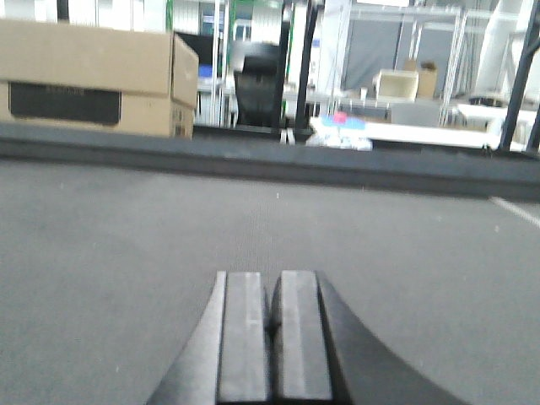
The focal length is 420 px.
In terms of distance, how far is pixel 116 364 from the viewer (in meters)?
0.33

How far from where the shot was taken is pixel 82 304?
40.5 centimetres

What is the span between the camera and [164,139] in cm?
90.2

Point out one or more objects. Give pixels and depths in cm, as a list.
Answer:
- belt [126,245]: 54.2 cm

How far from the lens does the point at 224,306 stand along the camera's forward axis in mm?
97

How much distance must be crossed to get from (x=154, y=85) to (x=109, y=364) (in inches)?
27.18

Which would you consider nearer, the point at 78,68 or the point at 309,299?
the point at 309,299

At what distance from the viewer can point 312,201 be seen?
30.70 inches

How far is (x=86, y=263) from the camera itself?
48.6cm

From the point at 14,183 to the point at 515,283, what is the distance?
2.660 ft

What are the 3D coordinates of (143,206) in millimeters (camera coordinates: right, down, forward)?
(-206, 29, 688)

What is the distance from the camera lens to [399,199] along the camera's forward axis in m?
0.85

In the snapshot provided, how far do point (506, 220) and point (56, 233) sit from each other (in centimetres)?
75.9

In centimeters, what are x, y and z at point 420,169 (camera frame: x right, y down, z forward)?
(33.1, -4.3, 92.0)

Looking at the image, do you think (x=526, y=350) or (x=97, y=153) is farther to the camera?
(x=97, y=153)

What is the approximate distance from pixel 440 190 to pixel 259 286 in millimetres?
927

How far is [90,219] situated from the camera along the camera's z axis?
615 mm

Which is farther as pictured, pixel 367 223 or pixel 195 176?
pixel 195 176
